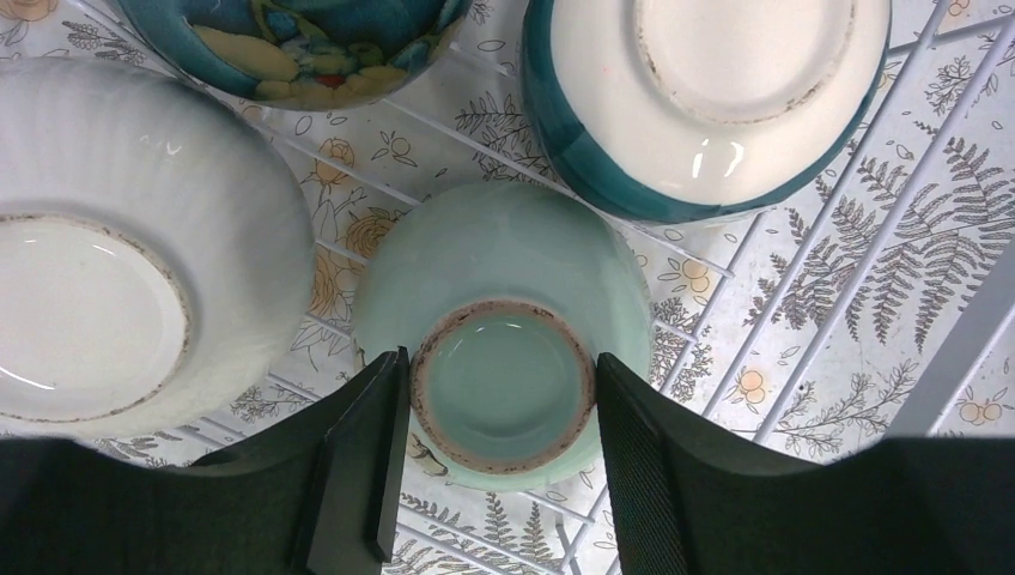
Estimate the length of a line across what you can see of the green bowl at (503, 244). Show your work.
True size ≈ 10.5 cm
Opposite edges: (436, 195), (589, 464)
Size in the image = sqrt((589 - 436)^2 + (464 - 195)^2) = 309 px
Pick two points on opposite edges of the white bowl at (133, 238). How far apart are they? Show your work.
True size ≈ 10.3 cm
Opposite edges: (157, 73), (157, 430)
Size in the image = 430 - 73 = 357 px
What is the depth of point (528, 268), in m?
0.153
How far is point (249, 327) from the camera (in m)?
0.150
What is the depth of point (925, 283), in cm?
23.0
